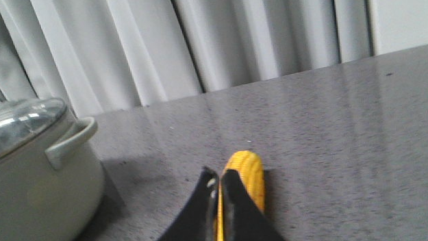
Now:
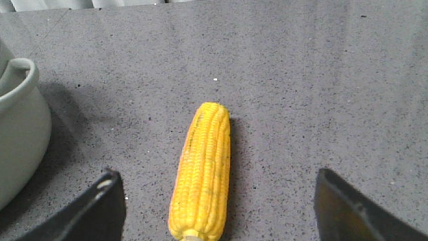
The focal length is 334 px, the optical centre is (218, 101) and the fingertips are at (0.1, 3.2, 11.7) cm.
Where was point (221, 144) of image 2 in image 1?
[253, 181]
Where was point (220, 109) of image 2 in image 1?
[252, 155]
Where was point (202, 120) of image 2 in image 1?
[234, 164]
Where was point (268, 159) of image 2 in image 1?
[306, 201]
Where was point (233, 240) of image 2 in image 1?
out of view
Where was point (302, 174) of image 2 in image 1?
[342, 210]
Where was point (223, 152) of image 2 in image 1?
[255, 189]
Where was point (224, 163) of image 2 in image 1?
[257, 199]
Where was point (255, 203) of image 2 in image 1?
out of view
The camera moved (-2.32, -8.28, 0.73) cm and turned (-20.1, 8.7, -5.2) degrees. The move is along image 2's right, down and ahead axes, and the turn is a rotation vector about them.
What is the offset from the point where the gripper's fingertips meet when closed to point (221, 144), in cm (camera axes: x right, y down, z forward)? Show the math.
In image 1: (253, 181)
Lens distortion: small
Without the rotation = (253, 181) rotated by (20.1, -8.7, 5.2) degrees = (200, 63)
Shift in y = 63 - 144 = -81 px
Pixels from centre = 63 - 101 = -38 px
Depth = (focal length * move down - pixels from centre * move ahead) / shift = (334 * (-8.28) - (-38) * 0.73) / (-81) = (-2765.52 - (-27.74)) / (-81) = -2737.78 / (-81) = 33.8 cm
Right of the camera = (x - centre x) * depth / focal length = (221 - 218) * 33.8 / 334 = 0.3 cm
Down from the camera = (y - centre y) * depth / focal length = (144 - 101) * 33.8 / 334 = 4.4 cm
From the fingertips = (right, down, depth) - fingertips = (0.3, 4.4, 33.8) - (0.1, 3.2, 11.7) = (0.2, 1.2, 22.1) cm
Between the fingers? no
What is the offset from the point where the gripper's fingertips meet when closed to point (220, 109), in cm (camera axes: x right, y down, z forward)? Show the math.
In image 1: (252, 155)
Lens distortion: small
Without the rotation = (252, 155) rotated by (20.1, -8.7, 5.2) degrees = (201, 37)
Shift in y = 37 - 109 = -72 px
Pixels from centre = 37 - 101 = -64 px
Depth = (focal length * move down - pixels from centre * move ahead) / shift = (334 * (-8.28) - (-64) * 0.73) / (-72) = (-2765.52 - (-46.72)) / (-72) = -2718.8 / (-72) = 37.8 cm
Right of the camera = (x - centre x) * depth / focal length = (220 - 218) * 37.8 / 334 = 0.2 cm
Down from the camera = (y - centre y) * depth / focal length = (109 - 101) * 37.8 / 334 = 0.9 cm
From the fingertips = (right, down, depth) - fingertips = (0.2, 0.9, 37.8) - (0.1, 3.2, 11.7) = (0.1, -2.3, 26.1) cm
Between the fingers? no
